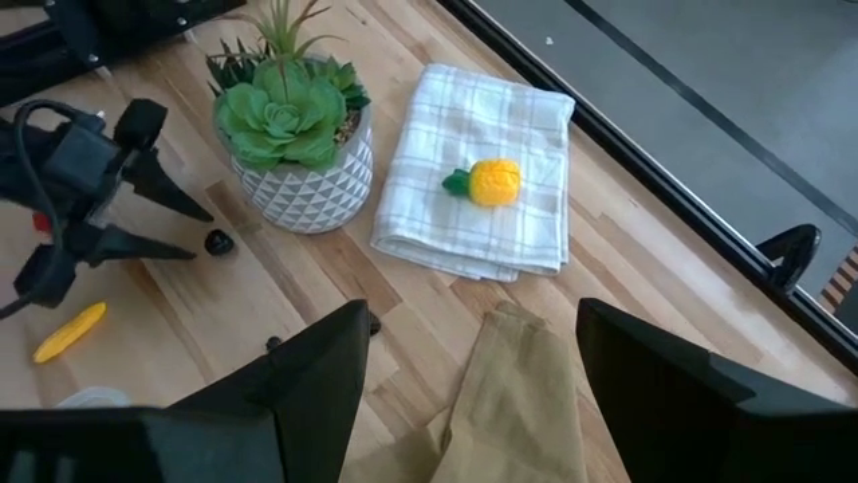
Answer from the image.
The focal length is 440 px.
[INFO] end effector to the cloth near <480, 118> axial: 44.0 cm
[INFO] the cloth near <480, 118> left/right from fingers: 3.9 cm right
